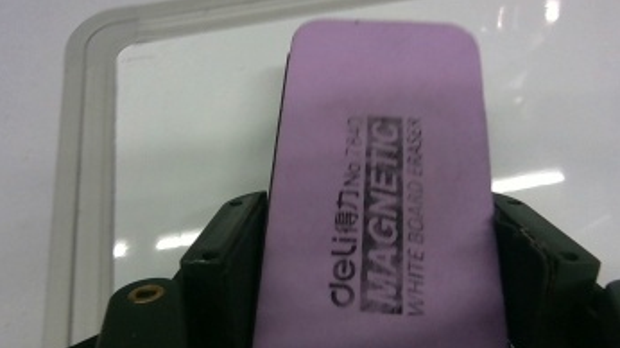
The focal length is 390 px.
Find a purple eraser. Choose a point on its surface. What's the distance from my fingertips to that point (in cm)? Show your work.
Where the fingertips would meet: at (366, 234), depth ≈ 11.4 cm
Purple eraser: at (382, 339), depth ≈ 7.5 cm
Ahead = object depth − fingertip depth = 7.5 − 11.4 = -3.9 cm
Right of the fingertips ≈ 0.0 cm
Down from the fingertips ≈ 1.8 cm
Straight-line distance = √(ahead² + right² + down²) = √((-3.9)² + 0.0² + 1.8²) = 4.3 cm
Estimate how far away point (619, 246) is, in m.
0.110
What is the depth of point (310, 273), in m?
0.079
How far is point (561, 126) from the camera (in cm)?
12.5
